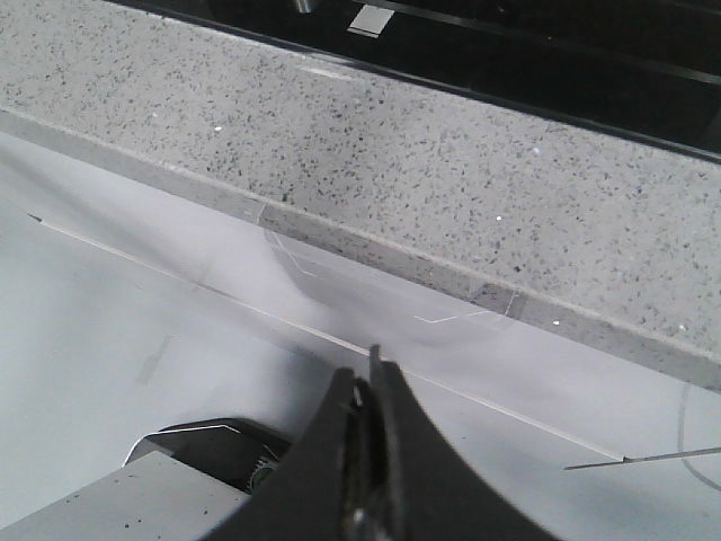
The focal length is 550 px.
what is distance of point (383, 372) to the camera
Roughly 10.7 cm from the viewpoint.
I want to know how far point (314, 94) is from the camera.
About 28.9 cm.
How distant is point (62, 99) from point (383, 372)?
Close to 28.5 cm.
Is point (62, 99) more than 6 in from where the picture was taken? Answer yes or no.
yes
